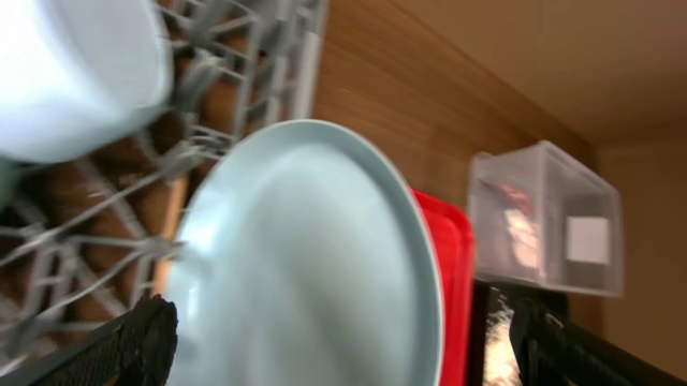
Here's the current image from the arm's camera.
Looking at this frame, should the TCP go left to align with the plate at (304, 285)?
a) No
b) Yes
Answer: b) Yes
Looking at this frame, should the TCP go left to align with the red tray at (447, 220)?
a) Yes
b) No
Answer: b) No
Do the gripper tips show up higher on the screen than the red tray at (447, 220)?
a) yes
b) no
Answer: b) no
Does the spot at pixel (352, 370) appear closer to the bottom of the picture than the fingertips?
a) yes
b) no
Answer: a) yes
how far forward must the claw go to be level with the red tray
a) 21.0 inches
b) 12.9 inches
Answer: b) 12.9 inches
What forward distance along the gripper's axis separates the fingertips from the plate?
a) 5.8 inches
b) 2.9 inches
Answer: b) 2.9 inches
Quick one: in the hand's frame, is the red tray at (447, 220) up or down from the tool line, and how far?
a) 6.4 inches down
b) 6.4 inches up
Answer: a) 6.4 inches down
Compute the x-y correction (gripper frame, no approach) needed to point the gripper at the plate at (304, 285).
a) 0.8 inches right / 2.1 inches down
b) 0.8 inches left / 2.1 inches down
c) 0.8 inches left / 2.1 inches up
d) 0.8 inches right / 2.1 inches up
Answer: b) 0.8 inches left / 2.1 inches down
